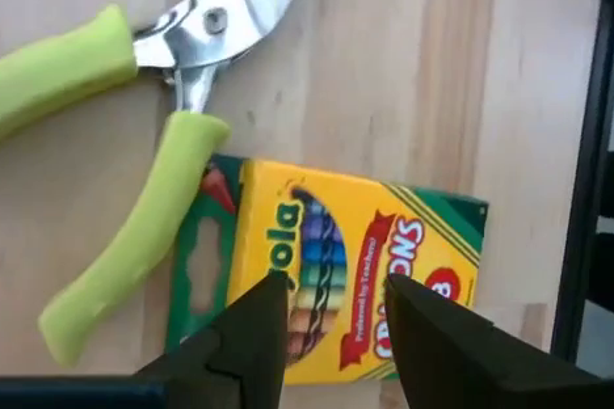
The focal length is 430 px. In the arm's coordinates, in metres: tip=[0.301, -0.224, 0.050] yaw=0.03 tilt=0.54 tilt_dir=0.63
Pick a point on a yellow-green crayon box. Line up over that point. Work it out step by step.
Yellow-green crayon box: pixel (343, 230)
Where the gripper would land: (307, 278)
Offset right in the image: about 0.011 m
Offset up in the image: about 0.014 m
Image right, in the arm's axes = (cos(yaw), sin(yaw)) = (cos(0.03), sin(0.03)) = (1.000, 0.030)
Image up, in the arm's axes = (-sin(yaw), cos(yaw)) = (-0.030, 1.000)
Move = offset right * image right + offset up * image up = 0.011 * (1.000, 0.030) + 0.014 * (-0.030, 1.000) = (0.011, 0.014) m
Goal = tip + move = (0.301, -0.224) + (0.011, 0.014) = (0.312, -0.210) m
Length of the move = sqrt(0.011^2 + 0.014^2) = 0.018 m
Lined up to begin with (within 0.02 m)? 0.018 < 0.02, so yes
